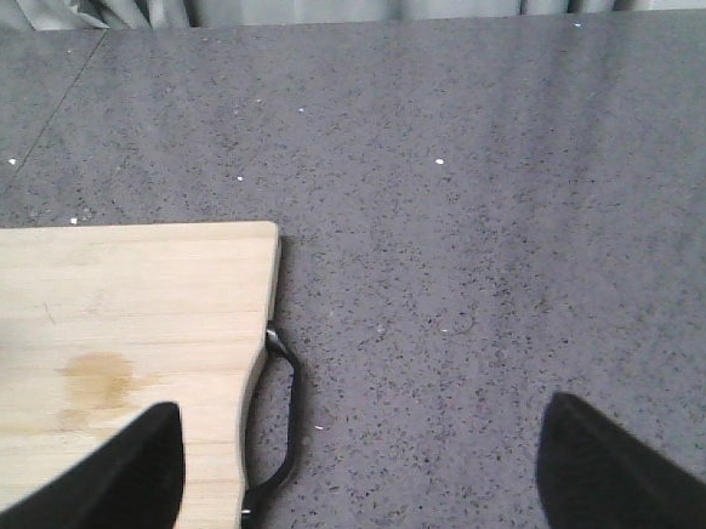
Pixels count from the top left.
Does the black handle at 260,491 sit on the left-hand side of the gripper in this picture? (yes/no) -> Yes
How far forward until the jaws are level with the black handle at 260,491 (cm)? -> Around 12.4 centimetres forward.
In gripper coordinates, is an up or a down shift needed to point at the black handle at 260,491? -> Go down.
